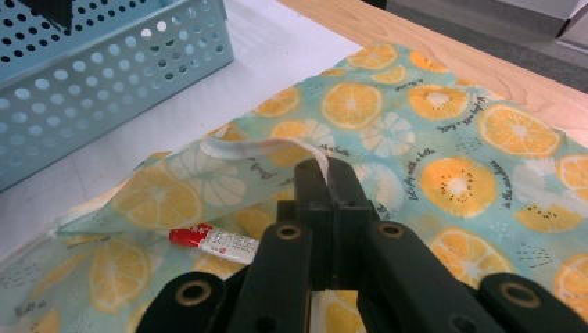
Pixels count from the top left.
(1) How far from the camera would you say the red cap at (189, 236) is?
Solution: It's 7.7 inches away.
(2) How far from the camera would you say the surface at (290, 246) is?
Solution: It's 2.7 inches away.
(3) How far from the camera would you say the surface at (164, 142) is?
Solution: It's 10.9 inches away.
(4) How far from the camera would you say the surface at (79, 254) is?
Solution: It's 8.3 inches away.
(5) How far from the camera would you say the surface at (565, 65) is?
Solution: It's 45.8 inches away.
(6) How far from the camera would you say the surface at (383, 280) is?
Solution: It's 2.4 inches away.
